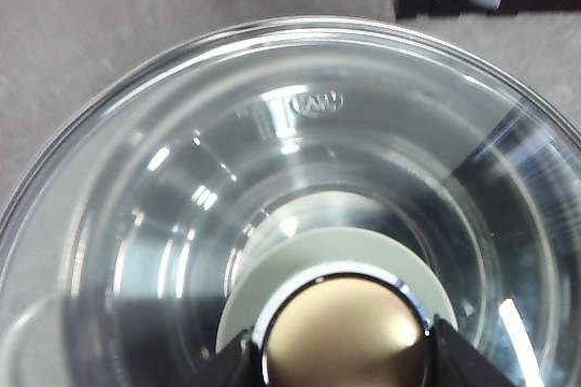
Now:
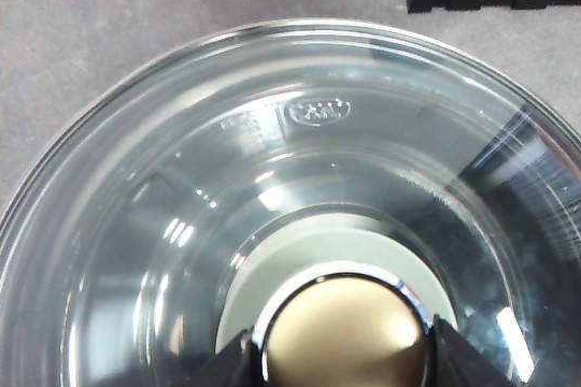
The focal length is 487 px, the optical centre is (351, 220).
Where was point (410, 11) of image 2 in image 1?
[397, 17]
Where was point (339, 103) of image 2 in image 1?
[333, 95]
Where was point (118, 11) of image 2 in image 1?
[140, 18]
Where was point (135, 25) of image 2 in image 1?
[155, 30]
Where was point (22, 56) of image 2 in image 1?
[55, 57]
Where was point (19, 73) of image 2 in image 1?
[53, 72]
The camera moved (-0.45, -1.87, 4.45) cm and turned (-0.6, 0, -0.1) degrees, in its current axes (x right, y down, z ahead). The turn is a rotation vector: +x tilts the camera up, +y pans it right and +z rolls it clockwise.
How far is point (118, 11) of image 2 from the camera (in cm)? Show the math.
Match in image 1: (140, 18)
Lens distortion: small
Without the rotation = (140, 18) rotated by (0.6, 0, 0.1) degrees = (139, 12)
Shift in x = 139 - 118 = 21 px
Pixels from centre = 139 - 351 = -212 px
Depth = (focal length · move right - pixels from centre · move ahead) / shift = (487 · (-0.45) - (-212) · 4.45) / 21 = (-219.15 - (-943.4)) / 21 = 724.25 / 21 = 34.5 cm
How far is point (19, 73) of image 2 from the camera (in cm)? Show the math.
Match in image 1: (53, 72)
Lens distortion: small
Without the rotation = (53, 72) rotated by (0.6, 0, 0.1) degrees = (52, 66)
Shift in x = 52 - 19 = 33 px
Pixels from centre = 52 - 351 = -299 px
Depth = (focal length · move right - pixels from centre · move ahead) / shift = (487 · (-0.45) - (-299) · 4.45) / 33 = (-219.15 - (-1330.55)) / 33 = 1111.4 / 33 = 33.7 cm
